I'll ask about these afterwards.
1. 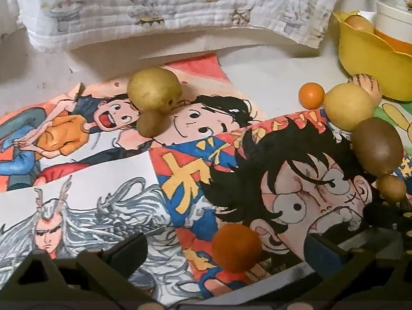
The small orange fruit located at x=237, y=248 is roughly 1.3 in across.
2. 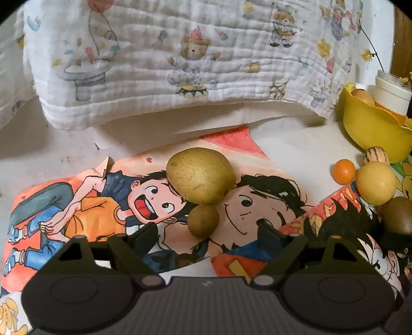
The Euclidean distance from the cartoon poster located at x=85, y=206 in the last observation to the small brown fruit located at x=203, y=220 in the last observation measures 5.3 in.
